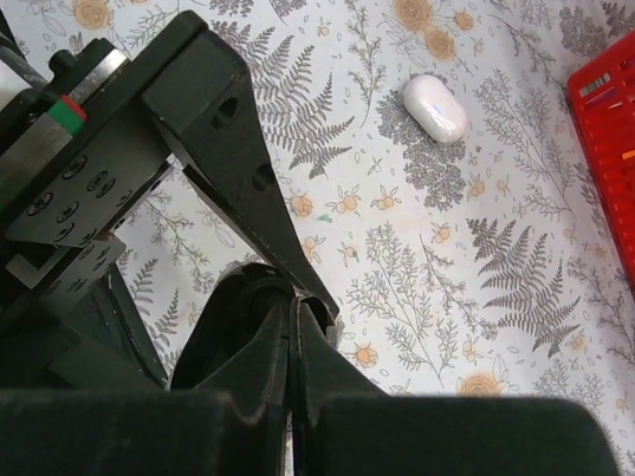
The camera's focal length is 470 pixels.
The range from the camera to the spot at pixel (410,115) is 42.9 centimeters.
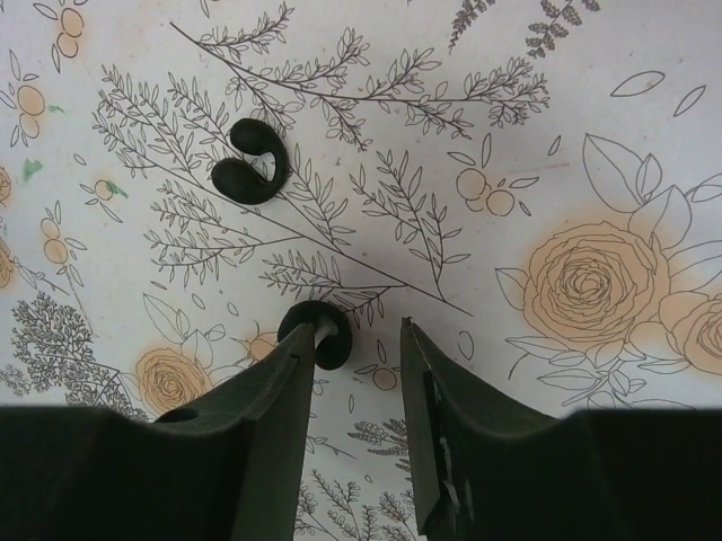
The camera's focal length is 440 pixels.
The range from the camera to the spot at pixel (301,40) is 13.6 centimeters.
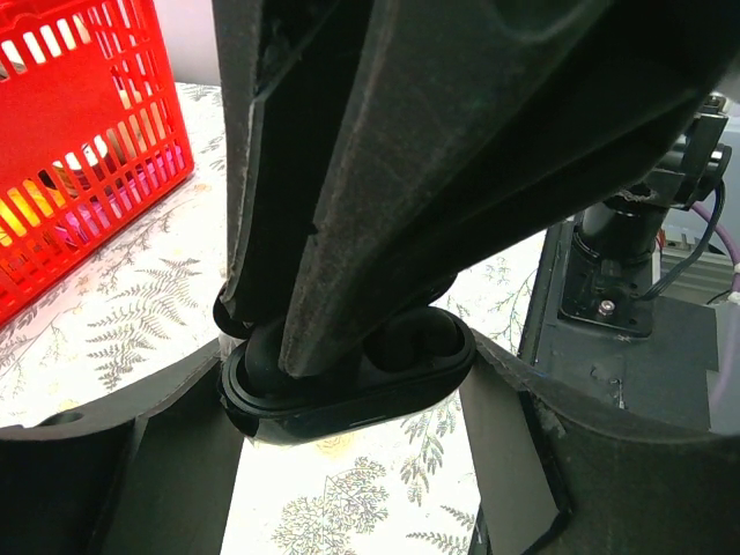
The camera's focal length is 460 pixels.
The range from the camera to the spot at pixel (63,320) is 42.9 centimeters.
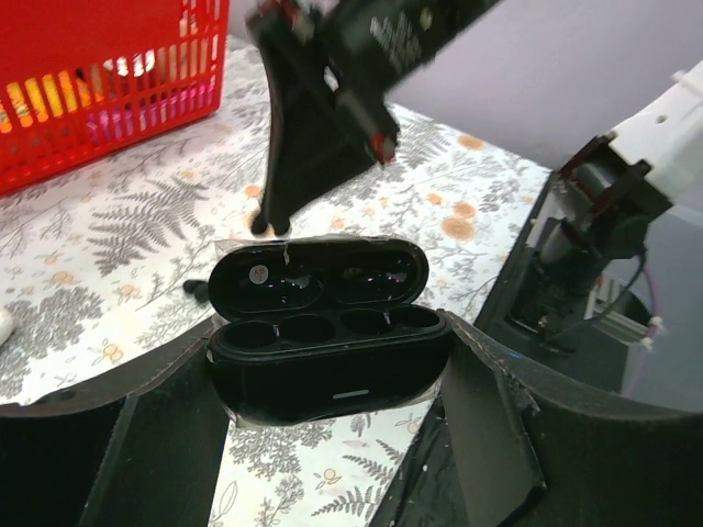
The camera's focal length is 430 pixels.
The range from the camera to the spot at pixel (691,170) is 33.5 centimeters.
